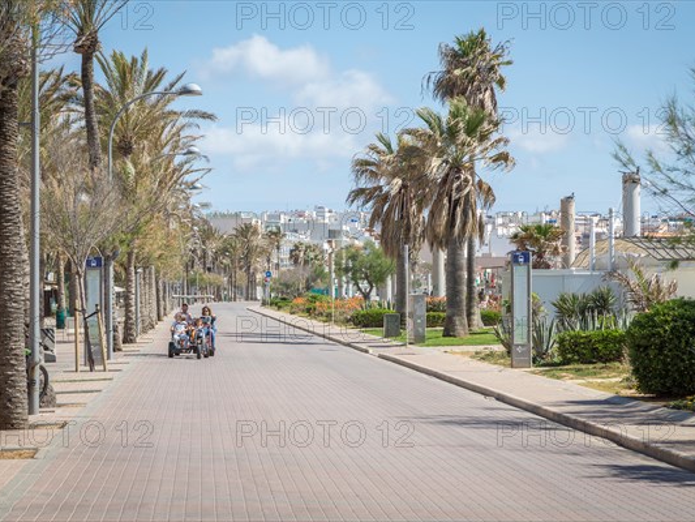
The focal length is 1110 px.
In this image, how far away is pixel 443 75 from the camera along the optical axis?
4810 centimetres

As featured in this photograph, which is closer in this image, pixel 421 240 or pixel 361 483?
pixel 361 483

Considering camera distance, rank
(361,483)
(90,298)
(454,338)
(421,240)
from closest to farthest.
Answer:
(361,483) → (90,298) → (454,338) → (421,240)

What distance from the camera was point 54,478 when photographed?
11381mm

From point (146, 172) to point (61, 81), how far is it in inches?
165

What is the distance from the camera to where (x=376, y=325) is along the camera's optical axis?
57.6 meters

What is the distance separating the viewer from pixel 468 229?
41.7 meters

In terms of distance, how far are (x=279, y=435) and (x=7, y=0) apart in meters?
6.56

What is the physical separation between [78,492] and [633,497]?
517 centimetres

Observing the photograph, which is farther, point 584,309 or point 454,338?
point 454,338

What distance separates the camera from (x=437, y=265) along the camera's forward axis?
6393cm

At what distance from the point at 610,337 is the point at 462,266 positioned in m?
15.3

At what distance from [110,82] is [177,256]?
88.5ft

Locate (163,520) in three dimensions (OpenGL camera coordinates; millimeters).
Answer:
(-1500, -2112, -9101)

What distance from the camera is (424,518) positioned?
9.17 metres

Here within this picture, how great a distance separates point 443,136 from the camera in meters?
41.8

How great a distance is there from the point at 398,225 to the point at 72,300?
799 inches

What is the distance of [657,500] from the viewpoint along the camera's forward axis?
33.1 ft

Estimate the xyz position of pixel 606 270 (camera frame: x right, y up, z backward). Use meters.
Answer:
(10.60, -0.40, -45.29)

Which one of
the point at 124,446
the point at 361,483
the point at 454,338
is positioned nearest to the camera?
the point at 361,483

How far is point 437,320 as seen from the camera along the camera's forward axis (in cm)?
5394

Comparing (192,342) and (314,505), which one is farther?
(192,342)

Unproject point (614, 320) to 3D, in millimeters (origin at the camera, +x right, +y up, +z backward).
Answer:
(7099, -1576, -29446)
